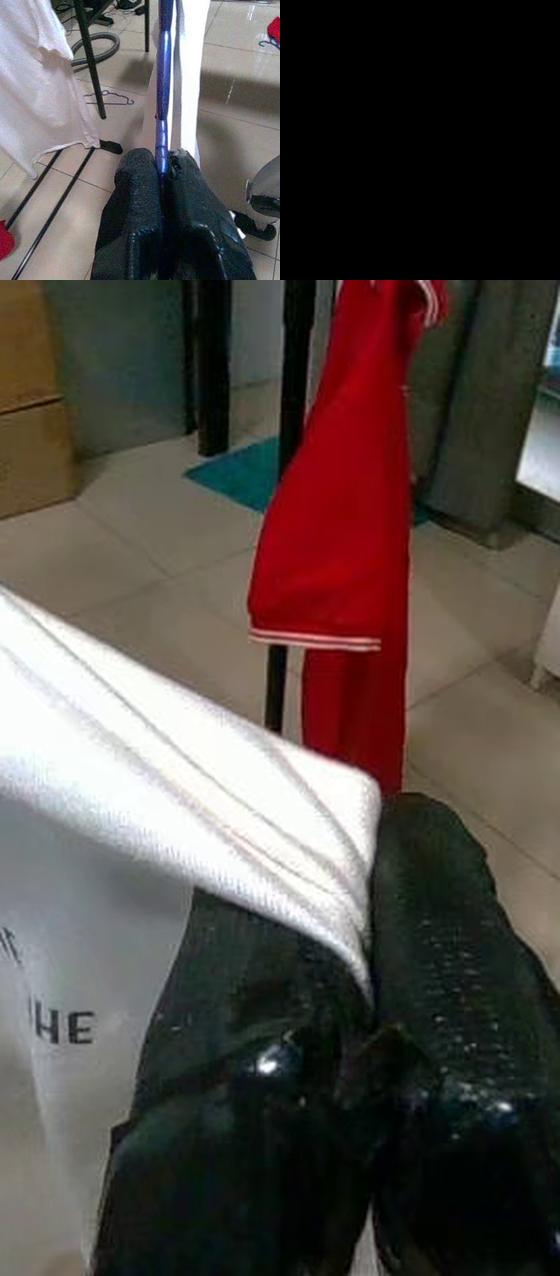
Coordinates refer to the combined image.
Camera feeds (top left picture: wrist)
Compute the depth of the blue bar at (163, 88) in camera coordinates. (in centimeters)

It's 9.7 cm away.

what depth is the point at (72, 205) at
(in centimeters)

It's 96.1 cm away.

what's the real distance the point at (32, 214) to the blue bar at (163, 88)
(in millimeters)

Looks like 1024 mm.

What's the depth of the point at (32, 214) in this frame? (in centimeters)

The point at (32, 214) sits about 96.4 cm away.

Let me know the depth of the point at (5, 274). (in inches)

Depth: 33.1 in.

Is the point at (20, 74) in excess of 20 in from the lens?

Yes

